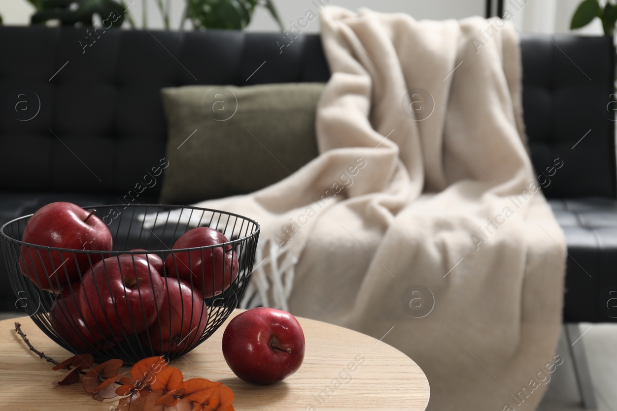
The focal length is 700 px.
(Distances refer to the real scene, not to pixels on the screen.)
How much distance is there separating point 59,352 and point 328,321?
783 millimetres

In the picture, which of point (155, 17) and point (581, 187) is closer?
point (581, 187)

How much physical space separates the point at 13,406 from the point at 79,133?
1.39m

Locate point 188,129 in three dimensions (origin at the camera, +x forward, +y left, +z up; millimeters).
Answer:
(1781, 306, 194)

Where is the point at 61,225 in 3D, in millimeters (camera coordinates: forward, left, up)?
(657, 231, -19)

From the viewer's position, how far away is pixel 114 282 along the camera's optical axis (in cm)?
63

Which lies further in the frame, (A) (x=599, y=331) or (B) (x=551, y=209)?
(A) (x=599, y=331)

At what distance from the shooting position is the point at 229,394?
1.84 ft

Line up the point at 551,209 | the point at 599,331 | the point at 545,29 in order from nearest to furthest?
the point at 551,209, the point at 599,331, the point at 545,29

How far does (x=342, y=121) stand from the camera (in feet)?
5.65

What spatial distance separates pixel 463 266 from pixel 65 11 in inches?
59.0

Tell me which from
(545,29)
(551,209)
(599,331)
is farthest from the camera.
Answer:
(545,29)

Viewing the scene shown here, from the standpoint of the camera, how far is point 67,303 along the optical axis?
0.65 meters

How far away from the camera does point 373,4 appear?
10.7 ft

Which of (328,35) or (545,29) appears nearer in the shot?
(328,35)

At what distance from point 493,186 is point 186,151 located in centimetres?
77

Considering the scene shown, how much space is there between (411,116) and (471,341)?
2.15 feet

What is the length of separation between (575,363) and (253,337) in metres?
1.10

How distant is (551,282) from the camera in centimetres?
137

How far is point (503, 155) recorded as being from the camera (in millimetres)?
1745

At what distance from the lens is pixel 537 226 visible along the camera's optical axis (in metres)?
1.45

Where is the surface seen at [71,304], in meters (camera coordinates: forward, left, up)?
(0.65, 0.22, -0.09)

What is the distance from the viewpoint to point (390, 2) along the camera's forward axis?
3251 mm
